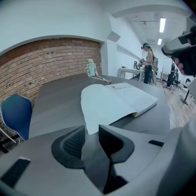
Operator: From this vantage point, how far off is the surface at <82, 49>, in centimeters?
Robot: around 92.8 cm
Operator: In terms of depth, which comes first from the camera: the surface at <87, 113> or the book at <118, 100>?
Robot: the surface at <87, 113>
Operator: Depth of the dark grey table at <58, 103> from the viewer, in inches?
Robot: around 10.4 in
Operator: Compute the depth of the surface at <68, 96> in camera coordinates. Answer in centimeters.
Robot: around 32.6 cm
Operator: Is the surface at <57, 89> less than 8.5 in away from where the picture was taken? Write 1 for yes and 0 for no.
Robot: 0
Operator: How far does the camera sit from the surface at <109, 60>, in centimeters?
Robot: around 130.3 cm
